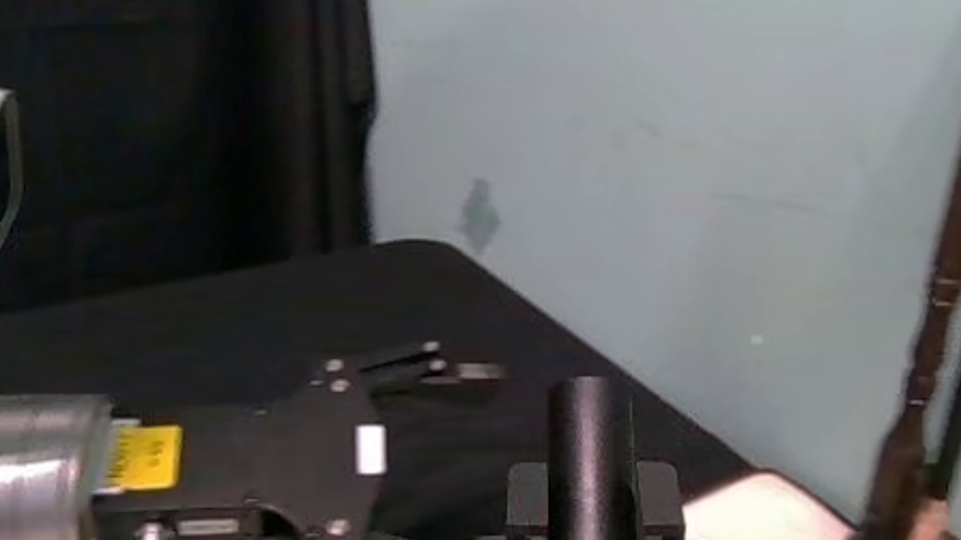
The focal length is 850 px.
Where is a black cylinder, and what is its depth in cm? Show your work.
Position in the image: (592, 495)
Edge pixels: (549, 489), (635, 489)
Size in pixels = 635 − 549 = 86 px
Physical size ≈ 1.6 cm
Depth = focal length × physical size ÷ size in pixels = 850 × 1.6 ÷ 86 = 15.8 cm
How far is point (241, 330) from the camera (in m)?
0.647
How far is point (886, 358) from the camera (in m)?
0.440
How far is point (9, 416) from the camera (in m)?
0.274
